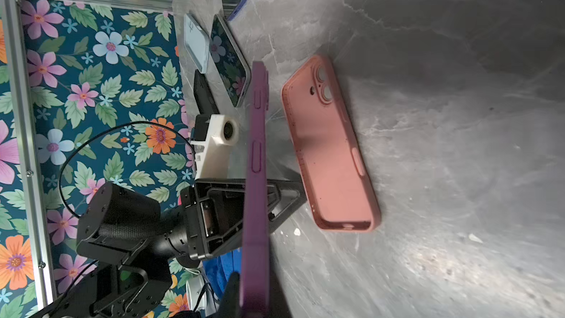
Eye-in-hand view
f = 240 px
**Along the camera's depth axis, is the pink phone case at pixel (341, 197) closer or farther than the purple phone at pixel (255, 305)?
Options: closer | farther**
farther

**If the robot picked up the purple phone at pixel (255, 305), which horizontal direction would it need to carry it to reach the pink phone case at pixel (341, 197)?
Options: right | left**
right

